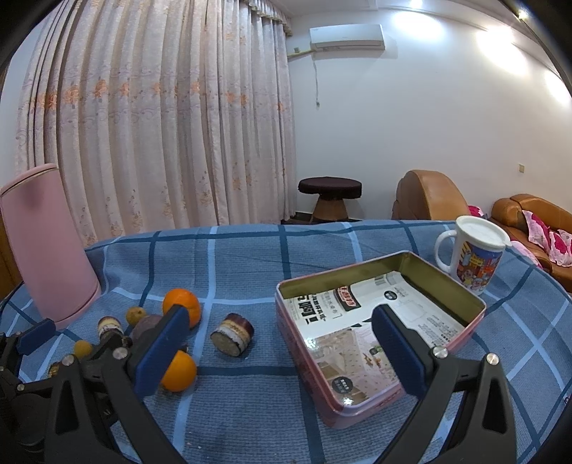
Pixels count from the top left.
In this image, the depth of the point at (161, 114) is roughly 94.6 cm.
The distance from the camera to the point at (271, 197) comes out to 217.8 cm.
Seen from the camera, the point at (386, 196) lies at a depth of 221.2 cm.
Measured from the camera, the closer of the point at (208, 342) and the point at (306, 404) is the point at (306, 404).
The actual distance between the point at (117, 182) and the point at (161, 114) is close to 46.3 cm.
The point at (333, 395) is at a depth of 11.0 cm.
The point at (117, 182) lies at roughly 83.5 cm from the camera.
In the real scene, the point at (208, 342) and the point at (386, 196) are separated by 247.0 cm, point to point.
